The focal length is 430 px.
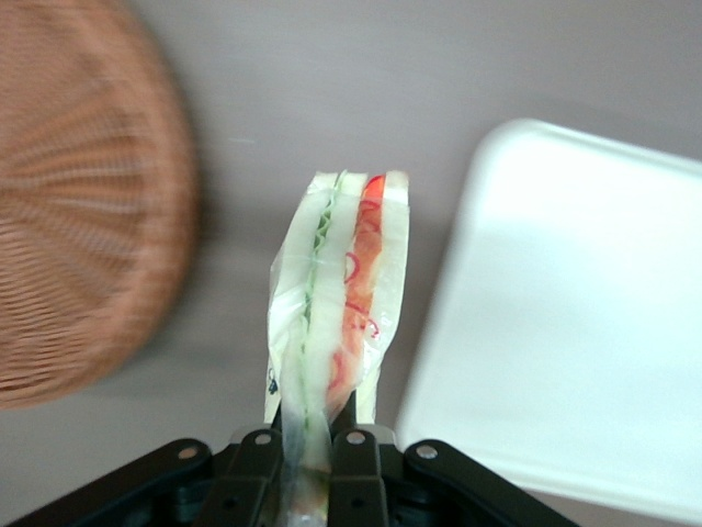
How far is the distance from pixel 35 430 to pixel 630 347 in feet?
1.518

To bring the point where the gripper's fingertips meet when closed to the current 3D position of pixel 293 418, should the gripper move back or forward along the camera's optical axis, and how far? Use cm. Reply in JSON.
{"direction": "back", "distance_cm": 3.4}

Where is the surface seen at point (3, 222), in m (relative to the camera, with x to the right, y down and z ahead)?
(-0.229, -0.031, 0.277)

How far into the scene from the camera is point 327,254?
5.92 inches

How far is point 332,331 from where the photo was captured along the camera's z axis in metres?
0.139

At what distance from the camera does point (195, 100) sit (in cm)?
26.7

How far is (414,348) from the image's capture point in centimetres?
31.4

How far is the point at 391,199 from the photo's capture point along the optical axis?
0.164 m

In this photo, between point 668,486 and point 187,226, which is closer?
point 187,226

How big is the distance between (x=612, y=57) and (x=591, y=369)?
213mm

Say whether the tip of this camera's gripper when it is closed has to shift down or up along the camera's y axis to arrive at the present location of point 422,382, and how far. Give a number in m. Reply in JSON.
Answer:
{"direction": "down", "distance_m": 0.033}

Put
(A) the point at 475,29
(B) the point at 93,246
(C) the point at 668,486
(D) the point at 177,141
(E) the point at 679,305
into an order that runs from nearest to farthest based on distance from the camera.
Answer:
1. (D) the point at 177,141
2. (A) the point at 475,29
3. (B) the point at 93,246
4. (E) the point at 679,305
5. (C) the point at 668,486

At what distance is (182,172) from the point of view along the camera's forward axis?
0.232 m

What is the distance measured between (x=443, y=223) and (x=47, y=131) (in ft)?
0.847

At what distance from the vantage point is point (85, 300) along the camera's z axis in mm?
289

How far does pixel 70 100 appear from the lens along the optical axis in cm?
25.8

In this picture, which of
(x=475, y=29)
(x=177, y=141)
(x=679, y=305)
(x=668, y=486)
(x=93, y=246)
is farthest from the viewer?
(x=668, y=486)

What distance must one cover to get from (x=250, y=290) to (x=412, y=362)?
0.428 ft

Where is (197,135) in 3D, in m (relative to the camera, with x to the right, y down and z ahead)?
(-0.101, -0.086, 0.273)

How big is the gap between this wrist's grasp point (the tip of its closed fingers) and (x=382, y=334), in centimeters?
4.3

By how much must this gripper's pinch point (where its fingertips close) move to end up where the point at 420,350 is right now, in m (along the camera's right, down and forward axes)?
(0.061, 0.008, 0.151)

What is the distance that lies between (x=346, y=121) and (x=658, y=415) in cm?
32.1

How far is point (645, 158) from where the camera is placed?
274 millimetres

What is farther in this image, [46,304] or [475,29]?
[46,304]

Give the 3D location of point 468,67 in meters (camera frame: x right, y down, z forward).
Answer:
(0.071, -0.125, 0.262)

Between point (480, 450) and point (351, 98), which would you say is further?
point (480, 450)

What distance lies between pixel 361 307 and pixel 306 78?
18.2 cm
